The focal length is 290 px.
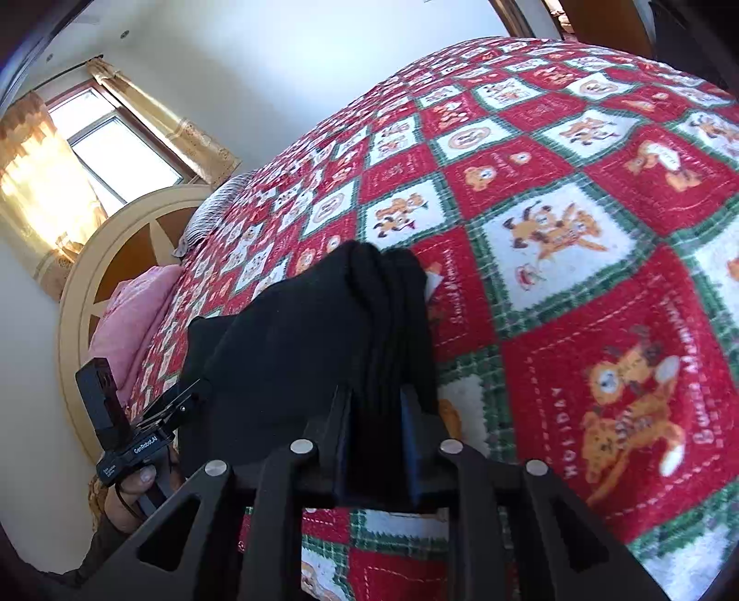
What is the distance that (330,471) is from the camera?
0.068m

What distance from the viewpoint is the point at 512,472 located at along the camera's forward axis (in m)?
0.063

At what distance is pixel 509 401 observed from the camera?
10.4 centimetres

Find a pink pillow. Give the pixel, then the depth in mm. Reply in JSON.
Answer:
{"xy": [134, 315], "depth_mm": 721}

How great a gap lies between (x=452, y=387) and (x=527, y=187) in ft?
0.468

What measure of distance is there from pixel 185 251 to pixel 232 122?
4.671 ft

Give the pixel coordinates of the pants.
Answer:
(323, 323)

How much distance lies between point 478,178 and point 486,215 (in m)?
0.053

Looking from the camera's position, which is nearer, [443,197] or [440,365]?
[440,365]

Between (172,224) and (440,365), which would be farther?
(172,224)

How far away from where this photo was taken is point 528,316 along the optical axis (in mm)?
116

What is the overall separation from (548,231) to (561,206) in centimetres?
2.3

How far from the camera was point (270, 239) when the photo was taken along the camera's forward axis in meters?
0.446

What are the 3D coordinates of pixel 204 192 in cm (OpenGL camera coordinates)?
(-113.8, 85.8, -154.8)

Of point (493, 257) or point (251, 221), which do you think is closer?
point (493, 257)

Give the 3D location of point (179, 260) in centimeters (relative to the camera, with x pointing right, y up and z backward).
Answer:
(-109.4, 33.0, -131.7)

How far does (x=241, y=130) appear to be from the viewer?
73.65 inches

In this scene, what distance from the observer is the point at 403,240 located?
0.691 feet

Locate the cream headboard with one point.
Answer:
[93, 258]

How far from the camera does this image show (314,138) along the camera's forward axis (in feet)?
2.724
